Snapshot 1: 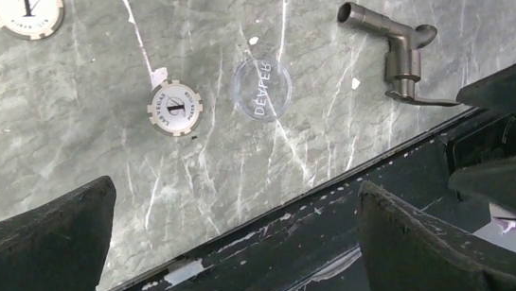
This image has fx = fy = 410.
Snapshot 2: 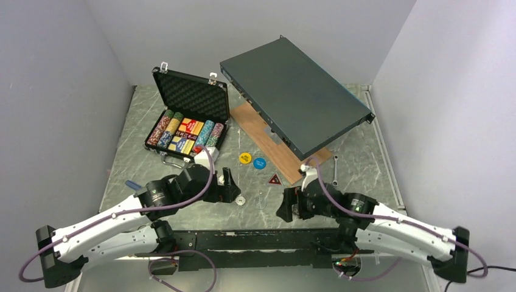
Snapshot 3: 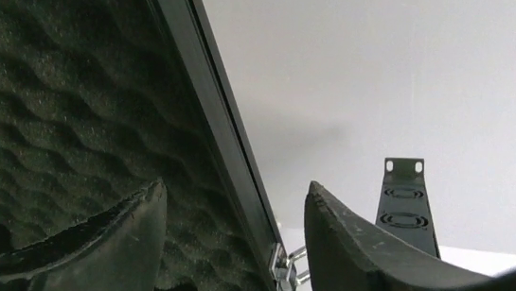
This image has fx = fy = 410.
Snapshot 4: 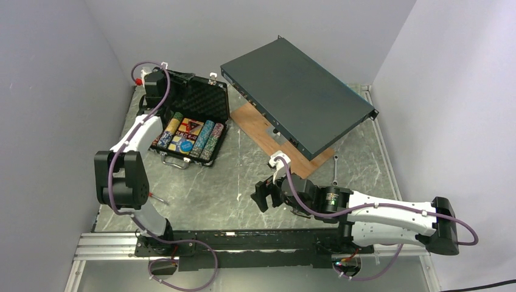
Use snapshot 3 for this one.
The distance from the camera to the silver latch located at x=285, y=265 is 20.8cm.
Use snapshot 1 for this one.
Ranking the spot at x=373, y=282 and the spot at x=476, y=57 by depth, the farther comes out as the spot at x=476, y=57.
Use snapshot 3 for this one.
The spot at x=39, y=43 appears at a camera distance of 14.4cm.
